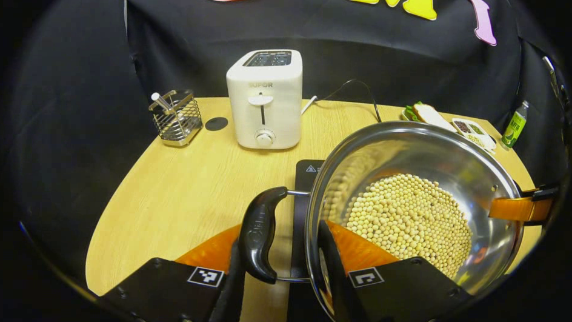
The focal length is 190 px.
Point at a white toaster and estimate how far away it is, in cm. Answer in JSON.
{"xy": [265, 74], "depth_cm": 25.3}
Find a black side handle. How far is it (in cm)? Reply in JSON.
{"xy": [257, 228], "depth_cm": 10.6}
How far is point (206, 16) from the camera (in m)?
0.391
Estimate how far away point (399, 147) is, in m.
0.194
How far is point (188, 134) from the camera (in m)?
0.333
